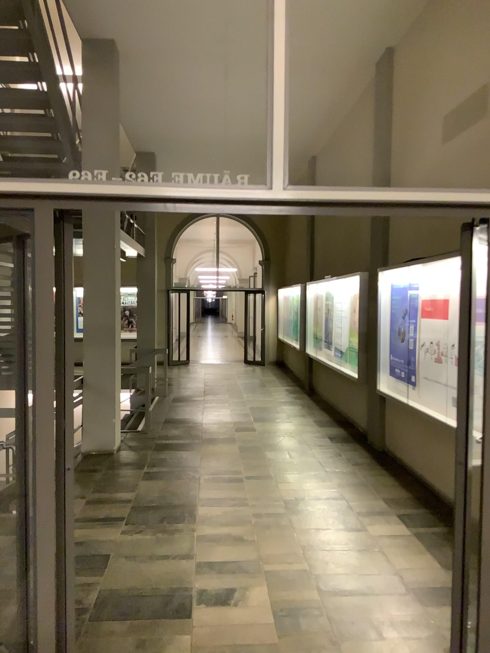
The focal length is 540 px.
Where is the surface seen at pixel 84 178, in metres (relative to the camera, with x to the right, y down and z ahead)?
(-0.58, -0.51, 1.96)

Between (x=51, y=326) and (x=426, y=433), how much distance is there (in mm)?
3855

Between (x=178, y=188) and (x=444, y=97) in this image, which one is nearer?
(x=178, y=188)

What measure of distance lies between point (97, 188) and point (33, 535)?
1.28 m

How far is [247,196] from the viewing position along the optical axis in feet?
6.57

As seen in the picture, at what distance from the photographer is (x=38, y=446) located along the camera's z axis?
200cm

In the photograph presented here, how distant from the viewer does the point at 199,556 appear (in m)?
3.72

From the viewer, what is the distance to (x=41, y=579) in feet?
6.48

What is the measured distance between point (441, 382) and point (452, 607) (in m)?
2.52

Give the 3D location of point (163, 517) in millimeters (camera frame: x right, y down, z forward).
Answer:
(-651, 1602, 4363)

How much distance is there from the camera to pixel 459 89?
15.0 feet

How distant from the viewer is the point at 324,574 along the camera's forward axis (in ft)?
11.5

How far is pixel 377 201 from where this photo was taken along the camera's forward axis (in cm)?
206

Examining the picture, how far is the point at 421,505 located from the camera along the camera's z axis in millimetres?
4723

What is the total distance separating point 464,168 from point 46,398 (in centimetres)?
394

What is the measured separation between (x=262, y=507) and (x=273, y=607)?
148 centimetres

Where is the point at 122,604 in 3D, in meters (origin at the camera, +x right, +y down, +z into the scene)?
(-0.70, 1.64, 3.11)

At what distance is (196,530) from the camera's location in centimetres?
412

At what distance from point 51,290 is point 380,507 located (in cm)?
365
